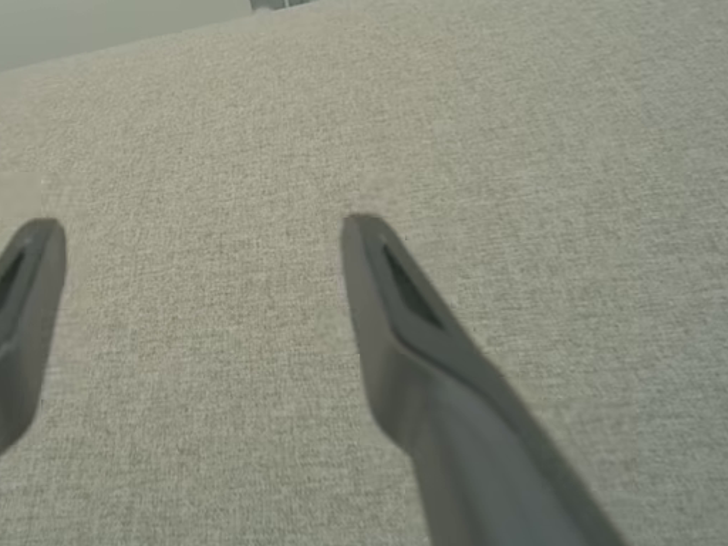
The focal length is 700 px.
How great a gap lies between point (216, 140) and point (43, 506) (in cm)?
18.4

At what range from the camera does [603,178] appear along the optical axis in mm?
285

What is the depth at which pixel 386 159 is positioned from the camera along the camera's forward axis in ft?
0.999

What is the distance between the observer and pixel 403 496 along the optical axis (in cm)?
21.3

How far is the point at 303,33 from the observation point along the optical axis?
0.410m

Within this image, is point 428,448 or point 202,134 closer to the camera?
point 428,448

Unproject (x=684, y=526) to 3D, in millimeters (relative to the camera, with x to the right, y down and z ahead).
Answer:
(76, 61, 205)

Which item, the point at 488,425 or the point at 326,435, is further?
the point at 326,435

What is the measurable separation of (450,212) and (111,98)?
0.717ft

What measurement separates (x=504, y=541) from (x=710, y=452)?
16.5 cm

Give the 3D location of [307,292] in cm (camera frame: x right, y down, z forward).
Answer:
(-2.0, 0.7, 26.0)

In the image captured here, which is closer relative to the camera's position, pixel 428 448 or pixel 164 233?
pixel 428 448

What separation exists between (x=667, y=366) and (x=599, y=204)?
67 millimetres

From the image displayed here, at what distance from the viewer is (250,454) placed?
0.726 ft

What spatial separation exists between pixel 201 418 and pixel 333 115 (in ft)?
0.538

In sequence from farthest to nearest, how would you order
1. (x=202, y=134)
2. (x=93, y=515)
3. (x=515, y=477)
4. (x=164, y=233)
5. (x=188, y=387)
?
1. (x=202, y=134)
2. (x=164, y=233)
3. (x=188, y=387)
4. (x=93, y=515)
5. (x=515, y=477)

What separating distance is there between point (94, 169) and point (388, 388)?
279 mm

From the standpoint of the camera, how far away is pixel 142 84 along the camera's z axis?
38.9cm

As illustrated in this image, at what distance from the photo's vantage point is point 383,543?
8.09 inches

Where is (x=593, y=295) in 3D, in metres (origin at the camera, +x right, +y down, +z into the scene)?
(0.070, 0.006, 0.250)

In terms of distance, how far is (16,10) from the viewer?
0.688 meters

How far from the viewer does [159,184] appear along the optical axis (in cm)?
31.2

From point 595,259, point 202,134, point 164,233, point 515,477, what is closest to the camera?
point 515,477
